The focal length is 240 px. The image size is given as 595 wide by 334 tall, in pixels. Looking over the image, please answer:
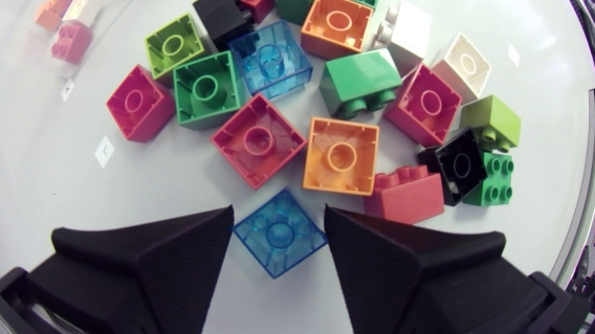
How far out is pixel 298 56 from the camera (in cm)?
10.7

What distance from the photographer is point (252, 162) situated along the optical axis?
116 millimetres

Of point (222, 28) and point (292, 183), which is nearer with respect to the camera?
point (222, 28)

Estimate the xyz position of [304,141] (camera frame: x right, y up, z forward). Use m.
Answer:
(0.003, 0.011, 0.101)

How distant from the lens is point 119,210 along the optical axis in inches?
4.84

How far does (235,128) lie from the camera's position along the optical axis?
0.352 feet

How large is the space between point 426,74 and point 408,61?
1.3cm

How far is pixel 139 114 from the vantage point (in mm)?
106

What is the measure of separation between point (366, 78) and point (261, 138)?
5.7 cm

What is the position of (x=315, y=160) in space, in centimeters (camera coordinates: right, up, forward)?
(0.8, 0.3, 10.7)

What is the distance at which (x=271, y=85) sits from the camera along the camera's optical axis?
0.329 feet

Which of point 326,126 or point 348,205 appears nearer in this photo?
point 326,126

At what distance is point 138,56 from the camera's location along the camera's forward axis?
0.406 feet

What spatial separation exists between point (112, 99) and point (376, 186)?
0.147 metres

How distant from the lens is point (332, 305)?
0.125 metres

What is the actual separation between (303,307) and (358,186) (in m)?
0.080

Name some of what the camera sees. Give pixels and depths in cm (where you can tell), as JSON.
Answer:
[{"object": "clear blue brick", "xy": [280, 236]}, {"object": "orange brick", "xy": [340, 154], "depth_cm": 10.8}]

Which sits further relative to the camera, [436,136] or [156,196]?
[156,196]
